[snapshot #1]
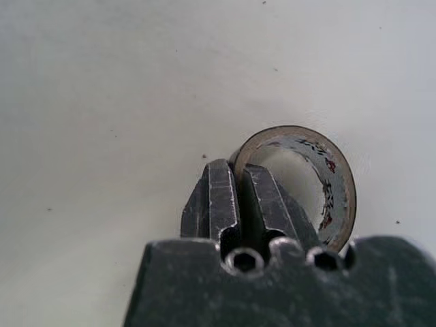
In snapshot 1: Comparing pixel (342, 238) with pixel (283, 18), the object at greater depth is pixel (283, 18).
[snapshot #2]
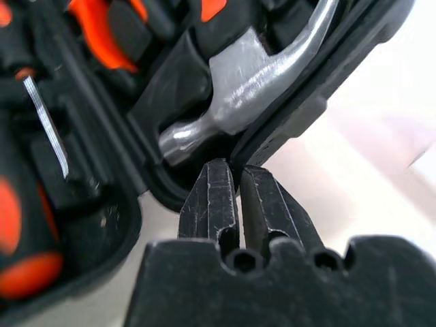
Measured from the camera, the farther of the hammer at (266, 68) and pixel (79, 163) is pixel (79, 163).
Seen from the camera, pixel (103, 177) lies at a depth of 129 mm.
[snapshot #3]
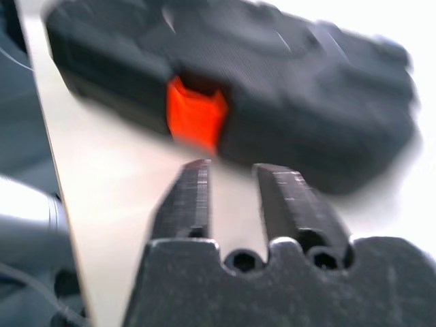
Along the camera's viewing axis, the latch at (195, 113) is 145 mm out.
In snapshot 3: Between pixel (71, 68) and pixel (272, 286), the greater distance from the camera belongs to pixel (71, 68).
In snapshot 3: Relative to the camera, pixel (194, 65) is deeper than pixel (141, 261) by 77 mm.
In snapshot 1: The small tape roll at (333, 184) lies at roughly 115 mm from the camera.
